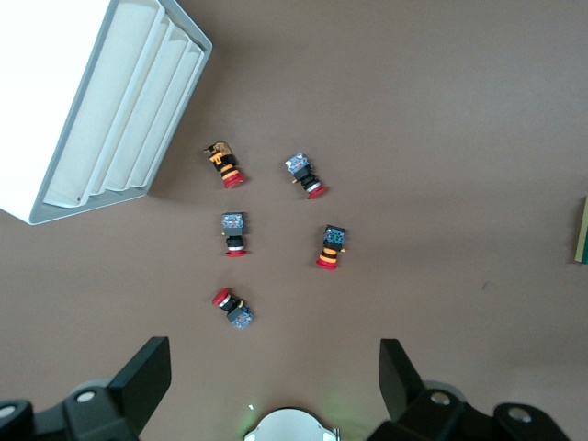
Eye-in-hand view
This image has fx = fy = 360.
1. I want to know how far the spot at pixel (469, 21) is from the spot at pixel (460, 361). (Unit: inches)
24.2 inches
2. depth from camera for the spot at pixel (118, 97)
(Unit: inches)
16.4 inches
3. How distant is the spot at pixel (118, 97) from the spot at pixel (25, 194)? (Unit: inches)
5.8 inches
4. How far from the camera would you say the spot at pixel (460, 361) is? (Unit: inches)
27.5 inches
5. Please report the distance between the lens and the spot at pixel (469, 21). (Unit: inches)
22.7 inches
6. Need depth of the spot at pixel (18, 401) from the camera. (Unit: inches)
4.0 inches
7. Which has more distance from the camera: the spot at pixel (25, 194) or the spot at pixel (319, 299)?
the spot at pixel (319, 299)
